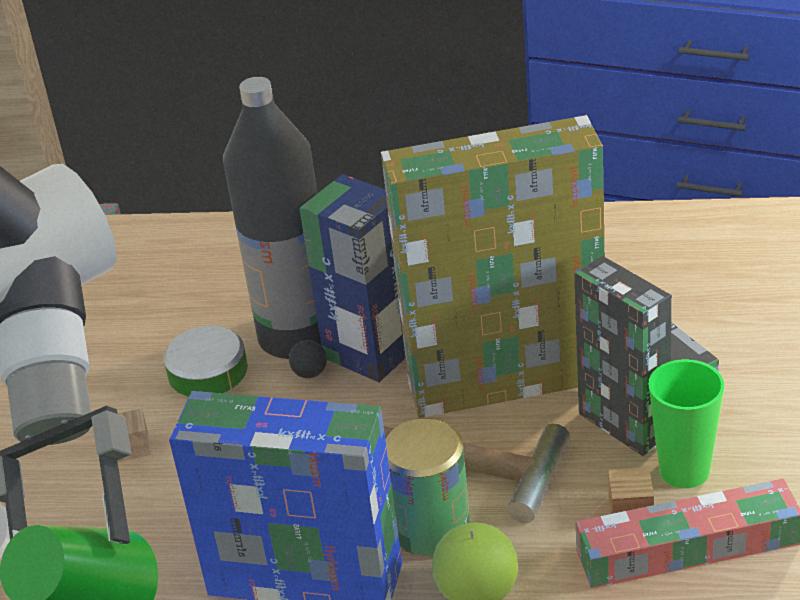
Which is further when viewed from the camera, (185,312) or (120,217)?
(120,217)

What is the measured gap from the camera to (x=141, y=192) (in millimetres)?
3642

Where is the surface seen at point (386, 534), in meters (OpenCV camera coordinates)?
(-0.012, 0.204, 1.395)

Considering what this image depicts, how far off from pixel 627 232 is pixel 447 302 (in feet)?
1.22

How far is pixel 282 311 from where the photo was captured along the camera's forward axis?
1.67 m

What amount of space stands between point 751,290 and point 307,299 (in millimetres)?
477

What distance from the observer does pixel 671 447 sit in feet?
4.83

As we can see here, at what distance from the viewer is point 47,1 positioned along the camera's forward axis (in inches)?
174.39

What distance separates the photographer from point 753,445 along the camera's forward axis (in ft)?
5.06

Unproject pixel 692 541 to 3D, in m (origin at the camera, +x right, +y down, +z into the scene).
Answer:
(0.256, 0.212, 1.408)

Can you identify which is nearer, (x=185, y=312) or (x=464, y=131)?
(x=185, y=312)

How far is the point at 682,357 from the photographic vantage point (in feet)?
5.25

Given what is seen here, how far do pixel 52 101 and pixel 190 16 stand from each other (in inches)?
19.39

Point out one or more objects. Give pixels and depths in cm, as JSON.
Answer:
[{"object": "cube", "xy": [629, 489], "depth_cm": 146.0}, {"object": "cup", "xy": [685, 426], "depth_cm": 144.7}]

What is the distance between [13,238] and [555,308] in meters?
0.57

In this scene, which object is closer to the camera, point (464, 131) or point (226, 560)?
point (226, 560)

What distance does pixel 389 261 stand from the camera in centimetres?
160.4

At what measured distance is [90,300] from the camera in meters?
1.82
